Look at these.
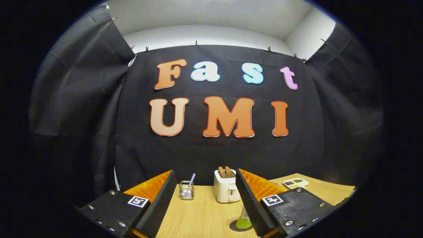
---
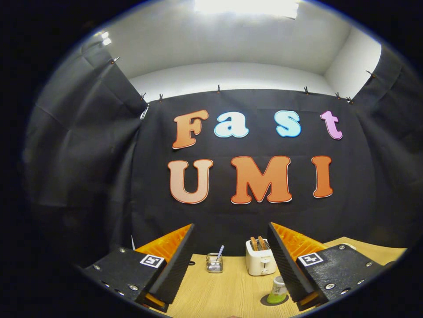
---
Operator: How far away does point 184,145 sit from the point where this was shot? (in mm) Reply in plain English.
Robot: Around 940 mm.
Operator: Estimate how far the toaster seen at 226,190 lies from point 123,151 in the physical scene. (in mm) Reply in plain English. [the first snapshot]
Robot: They're about 787 mm apart.
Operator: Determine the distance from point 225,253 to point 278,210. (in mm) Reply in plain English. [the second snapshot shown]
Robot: Just about 431 mm.
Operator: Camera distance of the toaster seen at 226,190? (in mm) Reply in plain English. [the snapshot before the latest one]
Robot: Looks like 448 mm.
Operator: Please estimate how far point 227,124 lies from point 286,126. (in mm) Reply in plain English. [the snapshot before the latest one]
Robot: About 488 mm, straight-line.
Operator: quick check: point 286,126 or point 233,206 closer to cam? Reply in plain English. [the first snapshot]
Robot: I'd say point 233,206.
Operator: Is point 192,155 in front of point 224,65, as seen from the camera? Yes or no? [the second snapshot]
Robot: Yes.
